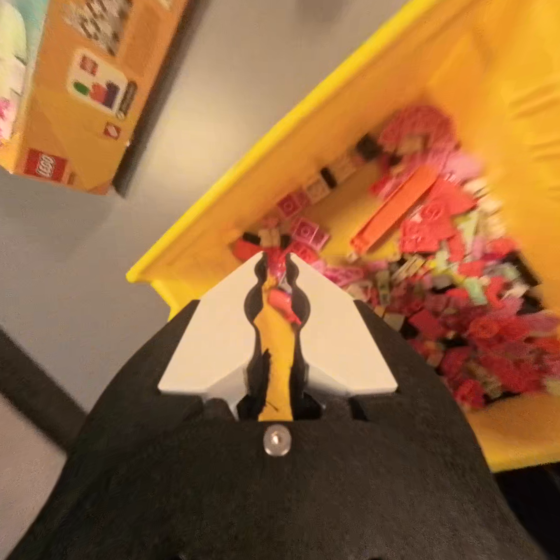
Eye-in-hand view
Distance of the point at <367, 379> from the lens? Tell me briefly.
Close to 6.7 cm.
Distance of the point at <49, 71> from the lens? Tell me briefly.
Close to 14.2 cm.
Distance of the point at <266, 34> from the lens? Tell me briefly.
Close to 16.2 cm.
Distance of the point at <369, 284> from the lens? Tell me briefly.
Close to 19.9 cm.
